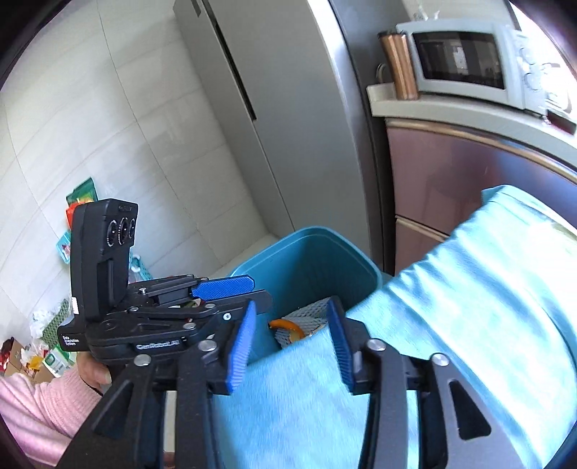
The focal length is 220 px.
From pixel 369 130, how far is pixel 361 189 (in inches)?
6.98

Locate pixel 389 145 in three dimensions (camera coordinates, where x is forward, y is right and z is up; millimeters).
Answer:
(572, 300, 317)

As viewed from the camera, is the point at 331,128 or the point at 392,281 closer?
the point at 392,281

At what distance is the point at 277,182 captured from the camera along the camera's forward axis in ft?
3.31

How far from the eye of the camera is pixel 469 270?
15.0cm

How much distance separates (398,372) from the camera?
0.06 m

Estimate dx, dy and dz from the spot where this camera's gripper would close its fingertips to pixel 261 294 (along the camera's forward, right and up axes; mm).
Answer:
(40, -23, 2)

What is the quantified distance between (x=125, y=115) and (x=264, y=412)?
4.575ft

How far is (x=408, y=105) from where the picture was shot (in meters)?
0.39

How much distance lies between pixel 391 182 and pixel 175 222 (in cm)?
118.4

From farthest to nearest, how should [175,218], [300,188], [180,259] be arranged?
[180,259] → [175,218] → [300,188]

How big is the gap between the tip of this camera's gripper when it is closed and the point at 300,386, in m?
0.06

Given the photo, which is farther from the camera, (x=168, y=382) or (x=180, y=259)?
(x=180, y=259)

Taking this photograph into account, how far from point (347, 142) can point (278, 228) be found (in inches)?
35.79

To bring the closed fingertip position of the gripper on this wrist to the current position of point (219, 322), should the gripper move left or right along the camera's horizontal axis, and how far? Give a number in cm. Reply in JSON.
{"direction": "left", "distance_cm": 4.8}

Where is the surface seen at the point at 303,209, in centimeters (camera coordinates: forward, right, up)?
(97.5, 5.8, 18.1)

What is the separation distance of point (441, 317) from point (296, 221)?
100.4cm

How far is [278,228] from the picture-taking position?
1.39 metres

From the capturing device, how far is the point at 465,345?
11.0 cm

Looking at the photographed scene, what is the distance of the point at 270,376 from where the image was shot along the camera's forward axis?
149mm

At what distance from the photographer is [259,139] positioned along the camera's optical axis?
889mm

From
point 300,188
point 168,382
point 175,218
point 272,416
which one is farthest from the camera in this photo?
point 175,218

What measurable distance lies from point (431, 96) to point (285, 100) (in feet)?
1.49

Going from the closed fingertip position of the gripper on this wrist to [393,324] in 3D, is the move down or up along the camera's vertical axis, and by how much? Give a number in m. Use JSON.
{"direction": "down", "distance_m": 0.019}

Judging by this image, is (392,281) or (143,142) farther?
(143,142)

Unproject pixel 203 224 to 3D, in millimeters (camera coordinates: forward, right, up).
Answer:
(1338, -555, 164)

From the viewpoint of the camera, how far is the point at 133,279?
97.0 centimetres
